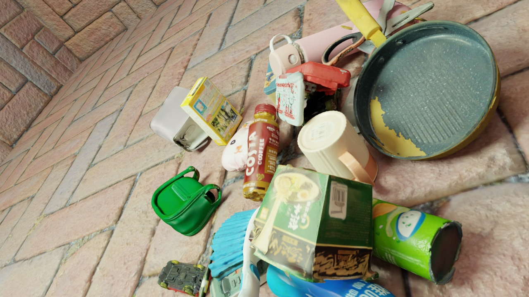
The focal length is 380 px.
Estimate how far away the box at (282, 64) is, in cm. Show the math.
Edges: (283, 34), (274, 104)
Actual size parallel to the image plane ≈ 16.1 cm
Size in pixels = √((283 - 274)² + (104 - 34)²) = 71 px
Depth = focal length · actual size / size in pixels = 380 · 16.1 / 71 = 86.2 cm
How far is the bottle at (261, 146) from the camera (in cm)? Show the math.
Edges: (266, 103), (257, 201)
Actual size parallel to the image plane ≈ 17.6 cm
Size in pixels = √((266 - 257)² + (201 - 103)²) = 98 px
Depth = focal length · actual size / size in pixels = 380 · 17.6 / 98 = 68.2 cm
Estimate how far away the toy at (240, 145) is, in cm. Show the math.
Edges: (245, 122), (234, 171)
Actual size parallel to the image plane ≈ 10.4 cm
Size in pixels = √((245 - 234)² + (171 - 122)²) = 50 px
Depth = focal length · actual size / size in pixels = 380 · 10.4 / 50 = 79.0 cm
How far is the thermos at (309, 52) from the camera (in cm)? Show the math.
Edges: (269, 59), (359, 30)
Actual size parallel to the image plane ≈ 19.1 cm
Size in pixels = √((359 - 269)² + (59 - 30)²) = 95 px
Depth = focal length · actual size / size in pixels = 380 · 19.1 / 95 = 76.4 cm
